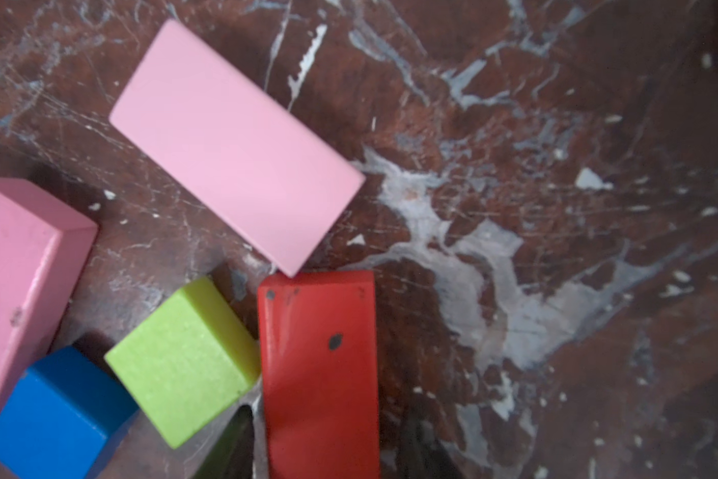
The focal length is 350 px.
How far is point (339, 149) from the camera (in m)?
0.095
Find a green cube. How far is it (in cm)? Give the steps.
Position in the image: (183, 361)
Endpoints: (152, 313), (225, 409)
Size in pixels = sqrt((225 - 152)^2 + (409 - 313)^2) = 121 px
True size ≈ 3.0 cm
Depth = focal length * true size / size in pixels = 350 * 3.0 / 121 = 8.7 cm
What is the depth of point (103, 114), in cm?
10.3
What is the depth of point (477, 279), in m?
0.093
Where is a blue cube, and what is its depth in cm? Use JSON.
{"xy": [58, 425], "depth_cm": 9.5}
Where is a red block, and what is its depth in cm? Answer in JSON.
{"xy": [320, 393], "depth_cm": 8.4}
